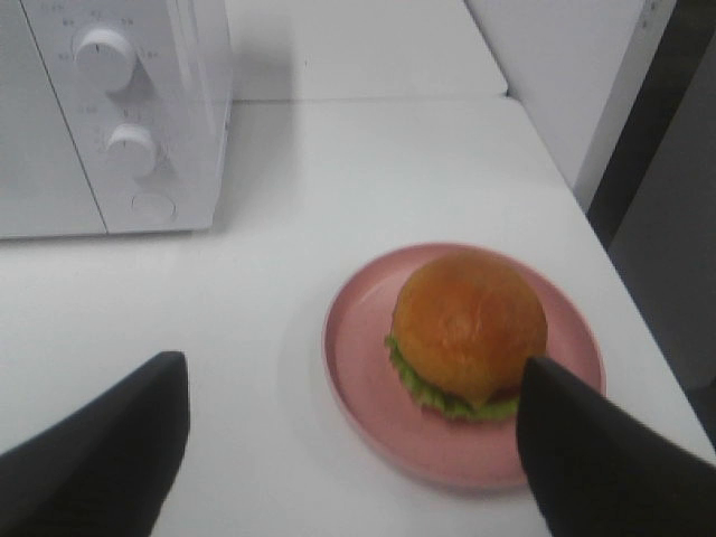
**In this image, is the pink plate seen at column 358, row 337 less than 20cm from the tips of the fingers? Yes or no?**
No.

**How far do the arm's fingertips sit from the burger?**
About 21.5cm.

